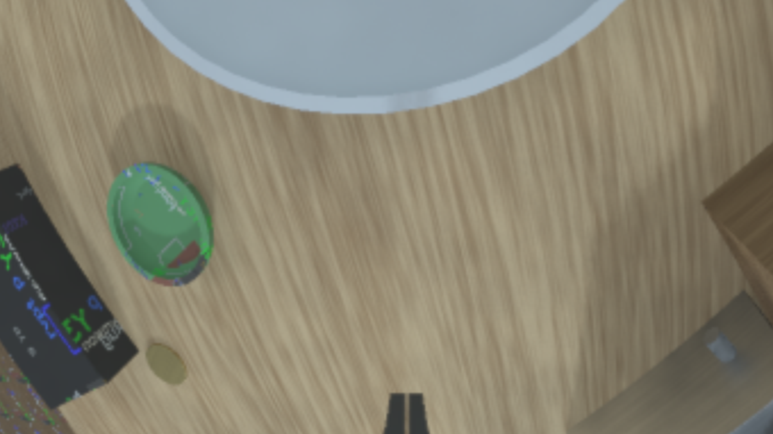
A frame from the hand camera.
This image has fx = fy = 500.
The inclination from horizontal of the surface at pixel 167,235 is 0 degrees.
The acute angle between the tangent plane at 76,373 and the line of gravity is 90 degrees.
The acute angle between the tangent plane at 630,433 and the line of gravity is 0 degrees.
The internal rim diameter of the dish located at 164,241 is 4cm.
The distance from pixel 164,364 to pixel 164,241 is 7cm.
